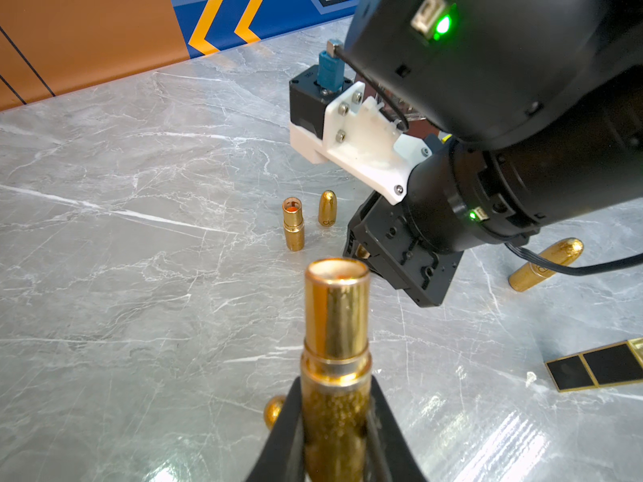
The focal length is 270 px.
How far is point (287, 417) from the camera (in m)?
0.067
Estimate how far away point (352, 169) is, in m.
0.164
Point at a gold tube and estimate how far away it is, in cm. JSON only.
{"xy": [332, 420], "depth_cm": 6.4}
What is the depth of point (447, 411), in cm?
21.0
